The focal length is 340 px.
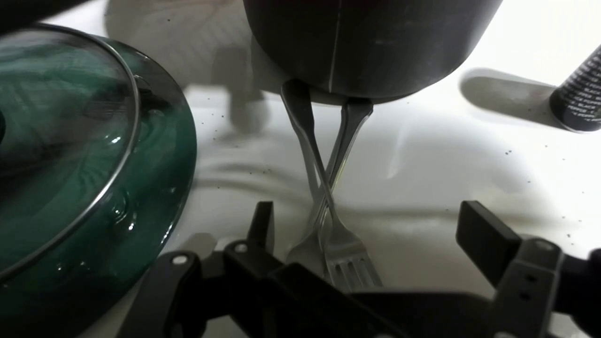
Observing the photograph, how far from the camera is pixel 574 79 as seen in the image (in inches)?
9.00

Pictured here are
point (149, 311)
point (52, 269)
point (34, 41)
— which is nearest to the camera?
point (149, 311)

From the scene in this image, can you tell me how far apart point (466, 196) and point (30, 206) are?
248 millimetres

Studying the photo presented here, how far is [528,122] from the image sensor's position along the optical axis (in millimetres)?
244

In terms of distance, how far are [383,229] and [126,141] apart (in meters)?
0.159

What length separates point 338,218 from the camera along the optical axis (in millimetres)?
204

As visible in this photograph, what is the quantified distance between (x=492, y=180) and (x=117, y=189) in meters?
0.226

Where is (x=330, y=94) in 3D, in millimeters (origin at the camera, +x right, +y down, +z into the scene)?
(21, -56, 252)

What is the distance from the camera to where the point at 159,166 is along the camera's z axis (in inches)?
8.06

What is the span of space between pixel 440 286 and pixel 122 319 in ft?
0.550

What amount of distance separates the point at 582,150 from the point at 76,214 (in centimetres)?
31.4

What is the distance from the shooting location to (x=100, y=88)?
0.720 ft

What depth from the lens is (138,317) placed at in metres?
0.085

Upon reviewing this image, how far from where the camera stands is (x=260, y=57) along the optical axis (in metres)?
0.270

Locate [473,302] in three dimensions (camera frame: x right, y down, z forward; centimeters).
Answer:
(4.6, 3.5, 9.1)

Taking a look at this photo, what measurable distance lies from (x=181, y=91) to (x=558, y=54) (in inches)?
11.67

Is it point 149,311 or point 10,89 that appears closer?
point 149,311

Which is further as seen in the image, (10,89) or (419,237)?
(10,89)

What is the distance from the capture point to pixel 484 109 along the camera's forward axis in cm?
24.9

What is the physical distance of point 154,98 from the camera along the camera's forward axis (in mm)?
228

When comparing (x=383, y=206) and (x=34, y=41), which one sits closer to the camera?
(x=383, y=206)

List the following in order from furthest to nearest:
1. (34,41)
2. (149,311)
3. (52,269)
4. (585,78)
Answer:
(34,41)
(585,78)
(52,269)
(149,311)

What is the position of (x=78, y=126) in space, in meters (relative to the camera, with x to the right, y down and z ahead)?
(-0.135, -0.027, 0.208)
